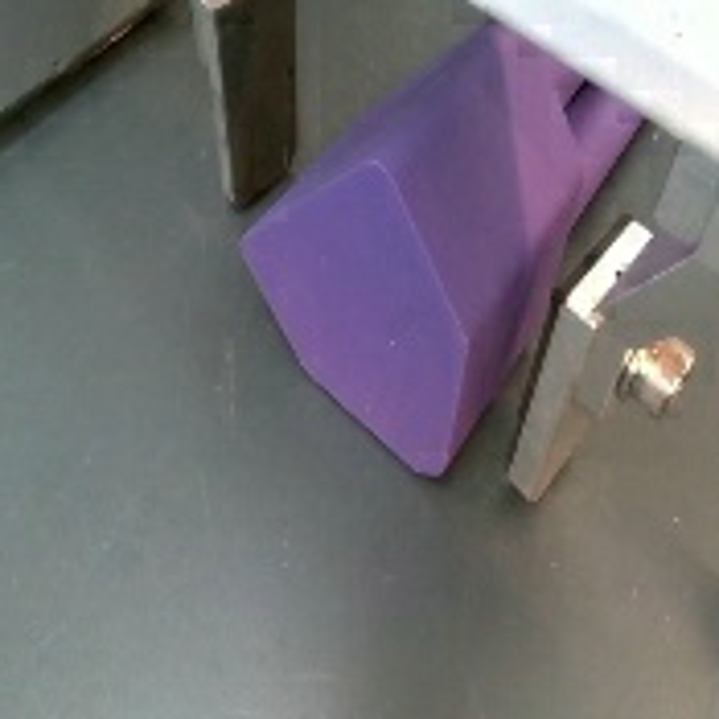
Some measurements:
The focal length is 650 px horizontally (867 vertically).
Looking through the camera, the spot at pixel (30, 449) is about 0.140 m away.
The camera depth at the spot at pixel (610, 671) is 0.119 m.
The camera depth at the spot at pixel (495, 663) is 0.120 m.
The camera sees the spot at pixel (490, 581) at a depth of 0.127 m.
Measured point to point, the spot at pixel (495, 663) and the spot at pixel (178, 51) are 0.163 m apart.
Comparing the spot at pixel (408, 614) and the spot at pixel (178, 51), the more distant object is the spot at pixel (178, 51).
